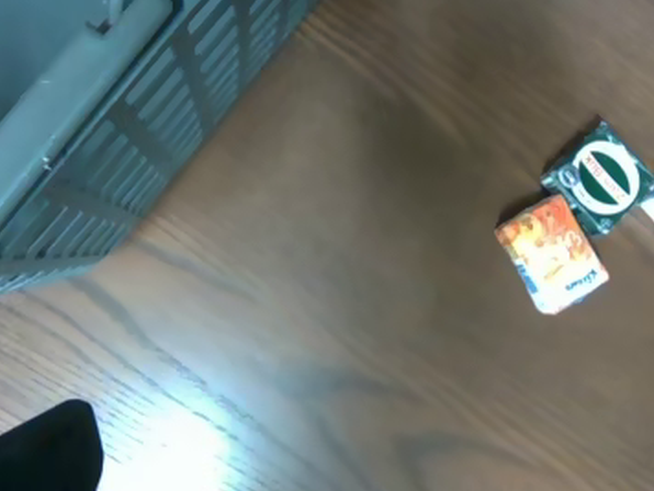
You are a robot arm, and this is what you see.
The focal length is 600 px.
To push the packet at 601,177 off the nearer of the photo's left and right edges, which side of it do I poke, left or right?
left
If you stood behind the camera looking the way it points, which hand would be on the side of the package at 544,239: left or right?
right
